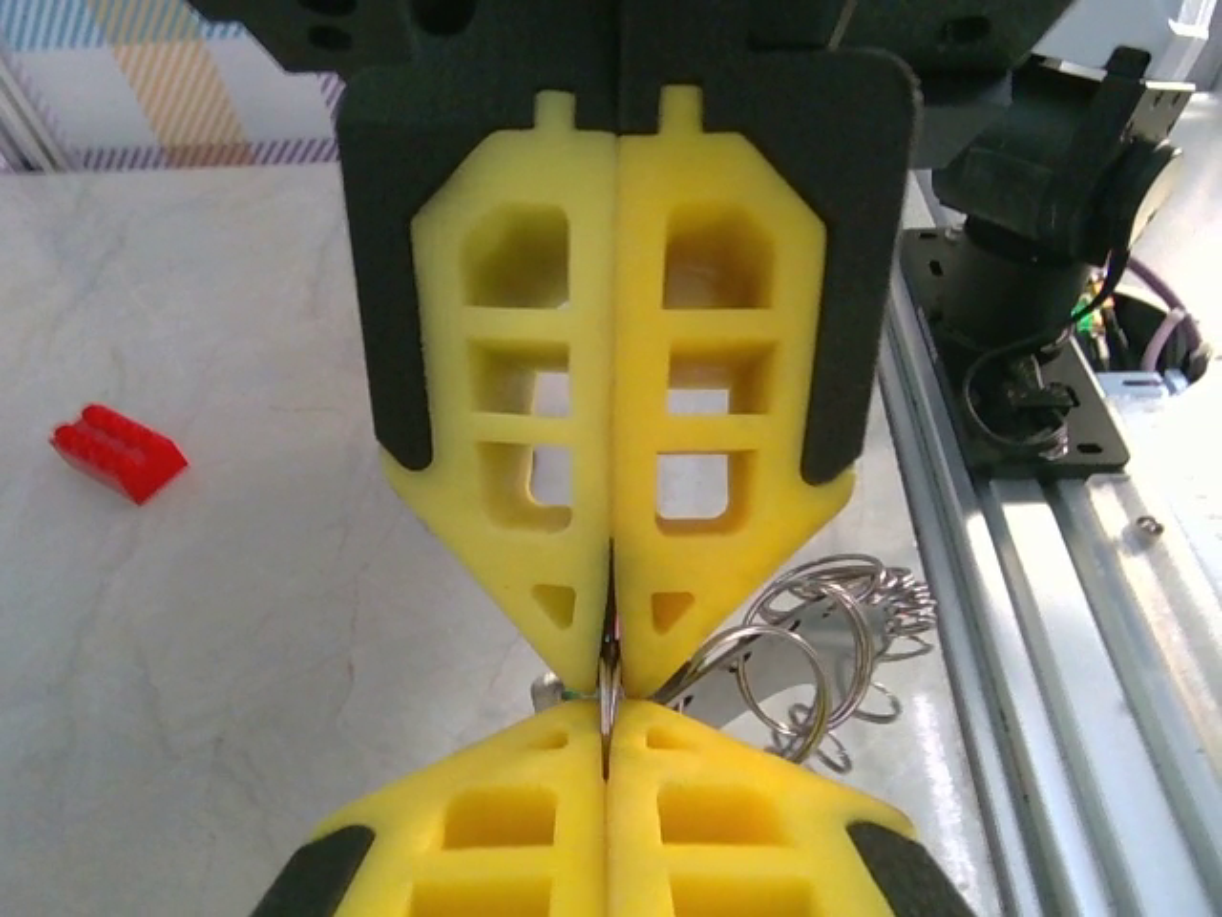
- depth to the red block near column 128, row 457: 37.1 cm
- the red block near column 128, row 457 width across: 3.3 cm
